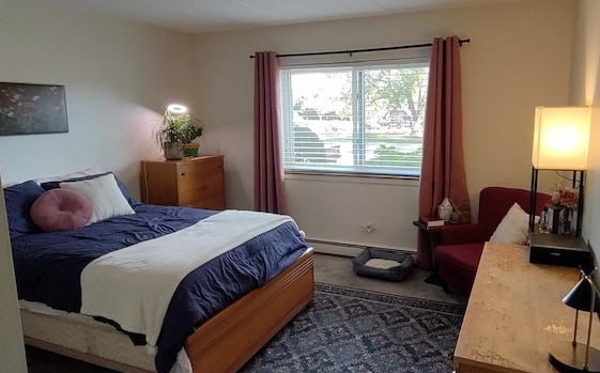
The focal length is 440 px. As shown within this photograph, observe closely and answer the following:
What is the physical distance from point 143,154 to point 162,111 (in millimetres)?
519

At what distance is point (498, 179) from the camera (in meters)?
3.84

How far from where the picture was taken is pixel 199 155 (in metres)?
5.10

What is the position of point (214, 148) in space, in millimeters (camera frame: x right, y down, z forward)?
(-998, -451, 5119)

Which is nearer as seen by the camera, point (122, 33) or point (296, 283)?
point (296, 283)

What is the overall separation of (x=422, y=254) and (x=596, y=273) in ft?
6.94

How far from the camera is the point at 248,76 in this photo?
476 cm

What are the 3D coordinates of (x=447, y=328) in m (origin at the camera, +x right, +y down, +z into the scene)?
(1.02, 0.98, 3.00)

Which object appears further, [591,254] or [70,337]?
[70,337]

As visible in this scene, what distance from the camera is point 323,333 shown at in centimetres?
299

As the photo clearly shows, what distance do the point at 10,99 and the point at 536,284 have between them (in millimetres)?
3680

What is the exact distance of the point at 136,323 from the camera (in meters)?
2.22

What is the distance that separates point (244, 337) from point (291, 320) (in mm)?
638

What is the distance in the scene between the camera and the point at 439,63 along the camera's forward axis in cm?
377

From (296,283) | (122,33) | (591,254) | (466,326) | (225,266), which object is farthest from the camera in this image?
(122,33)

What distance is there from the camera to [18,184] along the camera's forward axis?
128 inches

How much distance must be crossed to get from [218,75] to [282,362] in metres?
3.36

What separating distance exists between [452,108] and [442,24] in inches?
30.0

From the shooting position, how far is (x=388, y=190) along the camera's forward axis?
4298 millimetres

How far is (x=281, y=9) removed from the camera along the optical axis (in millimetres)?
3786

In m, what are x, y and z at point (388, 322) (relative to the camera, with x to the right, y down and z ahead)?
(0.64, 0.97, 3.13)

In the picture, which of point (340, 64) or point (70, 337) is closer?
point (70, 337)

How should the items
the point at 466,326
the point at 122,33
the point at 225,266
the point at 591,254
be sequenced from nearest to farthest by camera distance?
the point at 466,326 → the point at 591,254 → the point at 225,266 → the point at 122,33
